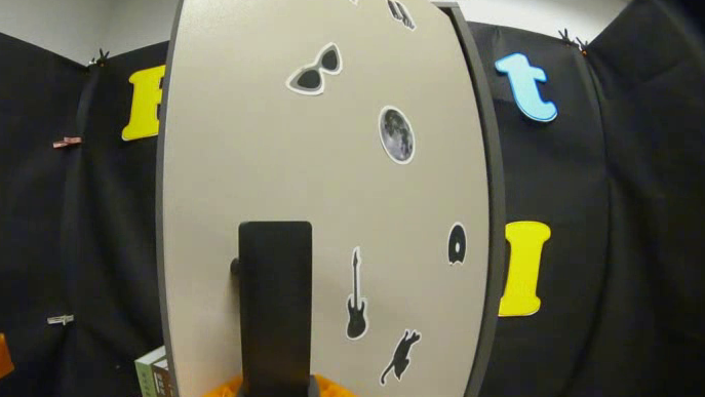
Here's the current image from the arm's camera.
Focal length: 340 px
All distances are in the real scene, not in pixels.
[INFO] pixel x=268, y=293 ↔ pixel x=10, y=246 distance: 95.4 centimeters
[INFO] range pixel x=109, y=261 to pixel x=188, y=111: 89.9 centimeters
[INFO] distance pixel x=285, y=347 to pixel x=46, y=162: 106.6 centimeters
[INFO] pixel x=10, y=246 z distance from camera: 51.1 centimeters
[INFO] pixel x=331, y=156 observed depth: 19.0 centimeters
